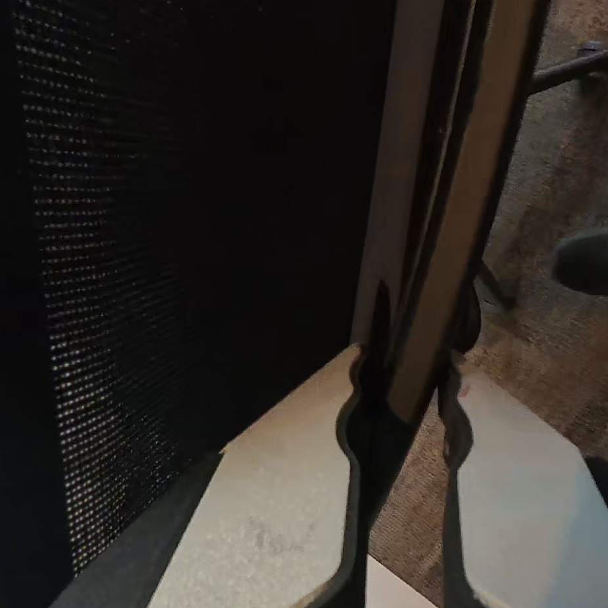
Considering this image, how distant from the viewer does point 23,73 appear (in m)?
0.104

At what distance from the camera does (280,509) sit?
0.081 meters

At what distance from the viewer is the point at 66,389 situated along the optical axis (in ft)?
0.379

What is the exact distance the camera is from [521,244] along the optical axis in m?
0.948

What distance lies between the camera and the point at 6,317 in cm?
10.3

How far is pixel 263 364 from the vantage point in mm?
169

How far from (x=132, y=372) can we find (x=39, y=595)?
87 millimetres

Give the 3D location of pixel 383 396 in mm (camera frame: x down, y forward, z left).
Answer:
(24, 127, -20)

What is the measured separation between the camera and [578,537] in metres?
0.067

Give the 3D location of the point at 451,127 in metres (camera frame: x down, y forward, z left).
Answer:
(-0.035, 0.115, -0.032)

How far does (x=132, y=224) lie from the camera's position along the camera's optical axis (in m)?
0.126

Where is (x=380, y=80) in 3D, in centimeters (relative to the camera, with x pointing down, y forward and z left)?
(-5.9, 15.7, -2.3)

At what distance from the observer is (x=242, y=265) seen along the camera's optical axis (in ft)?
0.510
